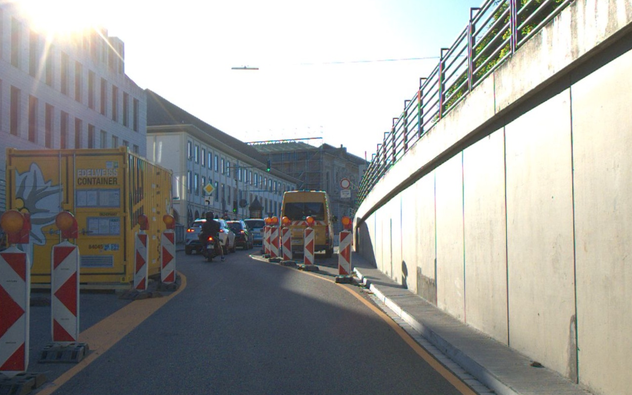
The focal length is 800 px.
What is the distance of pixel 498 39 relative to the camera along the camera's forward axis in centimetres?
973

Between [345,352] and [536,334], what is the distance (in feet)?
7.32

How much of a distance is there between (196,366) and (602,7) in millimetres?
5012

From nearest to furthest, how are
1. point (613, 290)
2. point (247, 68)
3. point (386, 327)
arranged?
point (613, 290) < point (386, 327) < point (247, 68)

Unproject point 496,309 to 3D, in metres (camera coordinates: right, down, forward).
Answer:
(2.14, 1.27, 9.58)

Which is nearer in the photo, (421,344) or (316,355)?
(316,355)

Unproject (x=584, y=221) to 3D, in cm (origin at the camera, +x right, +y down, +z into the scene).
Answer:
(228, 19, 694)

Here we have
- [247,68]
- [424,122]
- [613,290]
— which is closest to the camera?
[613,290]

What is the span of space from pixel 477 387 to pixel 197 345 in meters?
3.65

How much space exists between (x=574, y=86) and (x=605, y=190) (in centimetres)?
112

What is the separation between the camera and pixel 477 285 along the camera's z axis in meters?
10.5

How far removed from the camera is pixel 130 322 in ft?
38.0

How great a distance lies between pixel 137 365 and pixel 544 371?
4065 mm

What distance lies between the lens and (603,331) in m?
6.58

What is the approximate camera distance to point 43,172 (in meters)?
15.8

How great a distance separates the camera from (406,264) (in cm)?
1657

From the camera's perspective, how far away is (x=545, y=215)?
787cm

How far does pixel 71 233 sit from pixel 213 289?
3.23 metres

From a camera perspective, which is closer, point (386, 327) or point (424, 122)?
point (386, 327)

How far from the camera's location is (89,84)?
56.8 metres

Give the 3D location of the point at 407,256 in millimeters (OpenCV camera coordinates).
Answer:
(1869, 1153, 16534)

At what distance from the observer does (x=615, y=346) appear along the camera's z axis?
633 cm

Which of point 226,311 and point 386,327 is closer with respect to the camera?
point 386,327
